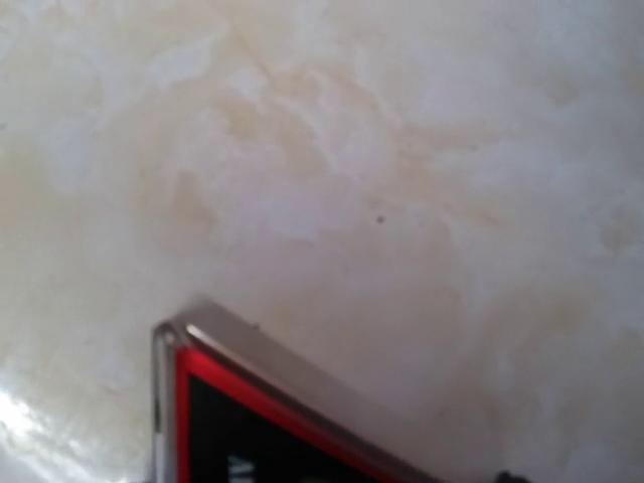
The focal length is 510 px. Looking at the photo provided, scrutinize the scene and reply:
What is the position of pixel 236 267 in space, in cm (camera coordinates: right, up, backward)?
(-1.5, -0.5, -9.4)

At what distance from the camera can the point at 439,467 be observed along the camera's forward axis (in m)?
0.094

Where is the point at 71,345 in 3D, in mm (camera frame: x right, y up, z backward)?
(-49, -21, -95)

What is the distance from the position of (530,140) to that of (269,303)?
5.9cm

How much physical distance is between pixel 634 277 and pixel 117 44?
0.114 meters

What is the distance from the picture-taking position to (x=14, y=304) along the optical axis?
3.74 inches

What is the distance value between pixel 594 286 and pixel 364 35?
66 millimetres

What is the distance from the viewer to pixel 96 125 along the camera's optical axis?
95mm

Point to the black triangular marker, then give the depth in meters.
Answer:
(262, 423), 0.091 meters

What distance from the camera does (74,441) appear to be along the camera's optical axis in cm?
9.5

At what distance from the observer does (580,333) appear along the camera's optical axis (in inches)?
3.69

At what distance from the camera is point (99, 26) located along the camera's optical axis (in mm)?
94

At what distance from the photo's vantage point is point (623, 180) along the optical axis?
9.3cm

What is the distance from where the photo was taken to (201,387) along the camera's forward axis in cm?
9.2

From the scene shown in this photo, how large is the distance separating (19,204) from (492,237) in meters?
0.093
